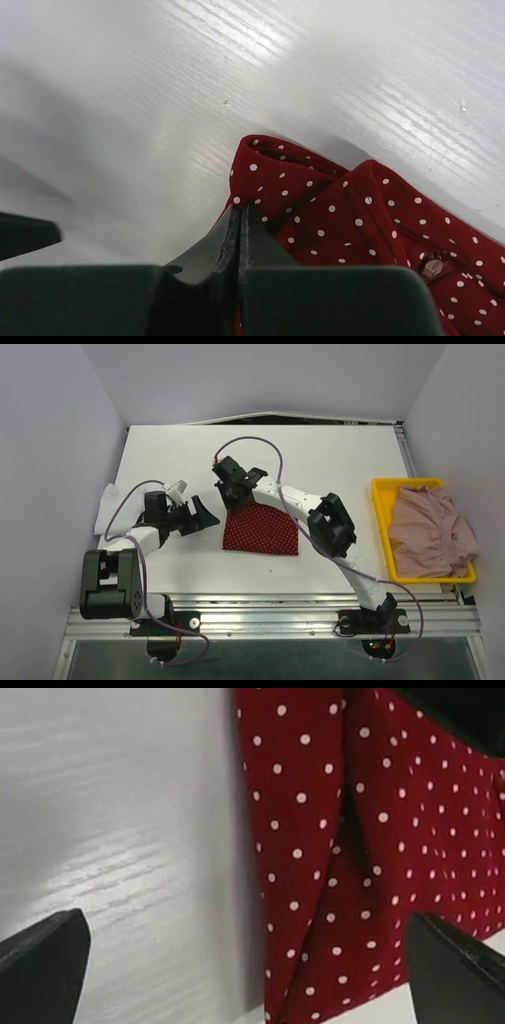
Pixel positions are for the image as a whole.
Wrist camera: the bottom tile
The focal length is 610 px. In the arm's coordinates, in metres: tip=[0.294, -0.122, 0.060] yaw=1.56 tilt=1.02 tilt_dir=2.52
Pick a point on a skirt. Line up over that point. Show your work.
Skirt: at (312, 785)
Where the gripper would land: (127, 893)
Error right in the picture ≈ 0.059 m
Error up in the picture ≈ 0.033 m
Picture right, in the arm's axes = (cos(yaw), sin(yaw)) = (cos(1.56), sin(1.56)) = (0.011, 1.000)
Picture up, in the arm's axes = (-sin(yaw), cos(yaw)) = (-1.000, 0.011)
Move = error right × picture right + error up × picture up = 0.059 × (0.011, 1.000) + 0.033 × (-1.000, 0.011) = (-0.032, 0.059) m
Goal = tip + move = (0.294, -0.122) + (-0.032, 0.059) = (0.262, -0.063) m
Distance to move = √((-0.032)² + 0.059²) = 0.067 m
Already lined up (within 0.02 m)? 0.067 ≥ 0.02, so no
